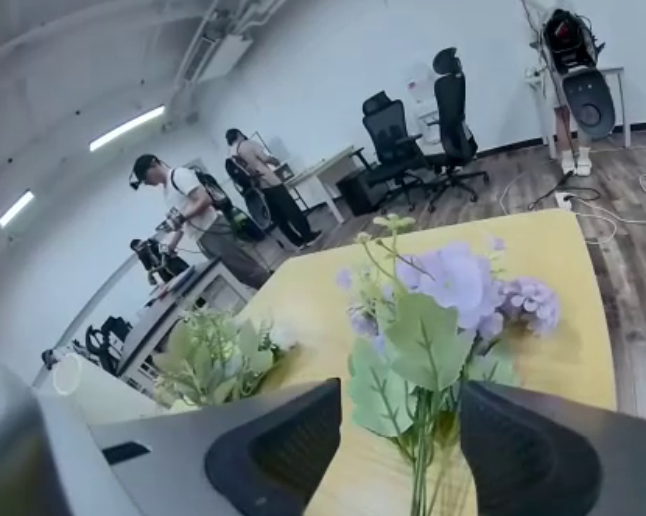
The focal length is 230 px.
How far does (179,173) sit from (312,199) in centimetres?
332.0

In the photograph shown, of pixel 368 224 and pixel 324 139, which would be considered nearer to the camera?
pixel 368 224

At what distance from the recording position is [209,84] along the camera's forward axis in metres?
4.279

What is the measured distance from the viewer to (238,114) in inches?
172.10

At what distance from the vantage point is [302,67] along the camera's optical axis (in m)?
3.096

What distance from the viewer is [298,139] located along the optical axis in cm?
399.1

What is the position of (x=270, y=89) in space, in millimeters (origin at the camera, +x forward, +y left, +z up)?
(3658, 1030, 2826)

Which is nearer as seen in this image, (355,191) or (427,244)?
(427,244)

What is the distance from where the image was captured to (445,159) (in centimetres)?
168.9

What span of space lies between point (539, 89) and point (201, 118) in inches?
246.03

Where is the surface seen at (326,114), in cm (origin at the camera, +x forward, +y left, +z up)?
(338.6, 4.4, 220.3)

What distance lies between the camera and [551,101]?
3.380ft

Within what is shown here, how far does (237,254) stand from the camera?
2018mm

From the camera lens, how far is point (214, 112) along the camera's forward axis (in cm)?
470.6

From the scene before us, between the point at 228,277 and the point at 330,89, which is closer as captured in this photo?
the point at 228,277

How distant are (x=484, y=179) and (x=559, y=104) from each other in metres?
0.979

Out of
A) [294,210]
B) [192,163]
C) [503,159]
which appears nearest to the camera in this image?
[503,159]

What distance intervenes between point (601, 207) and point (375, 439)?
184.4 centimetres

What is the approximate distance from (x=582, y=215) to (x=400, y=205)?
71.50 inches

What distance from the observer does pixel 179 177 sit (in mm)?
1667

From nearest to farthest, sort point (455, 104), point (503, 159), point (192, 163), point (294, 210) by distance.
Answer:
1. point (455, 104)
2. point (503, 159)
3. point (294, 210)
4. point (192, 163)

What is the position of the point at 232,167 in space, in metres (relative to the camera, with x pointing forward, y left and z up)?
(2.598, 1.029, 0.995)

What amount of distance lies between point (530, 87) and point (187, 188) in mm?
3377
